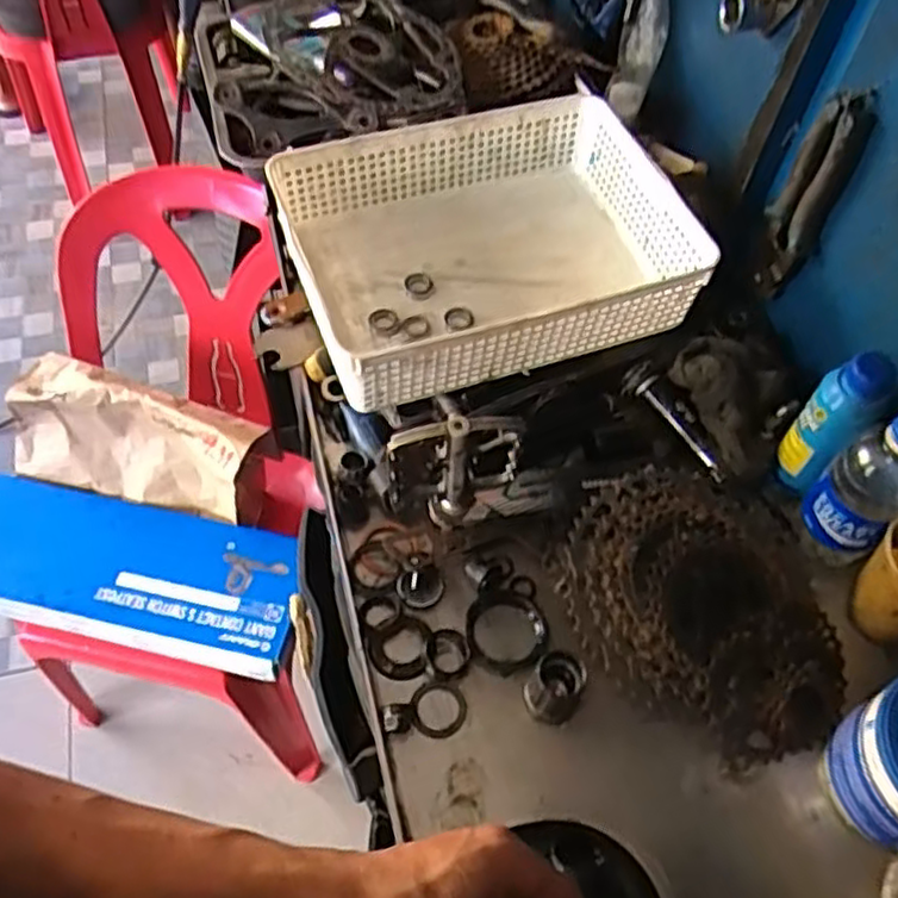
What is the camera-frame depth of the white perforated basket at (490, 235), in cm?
71.4
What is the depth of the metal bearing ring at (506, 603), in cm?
60.1
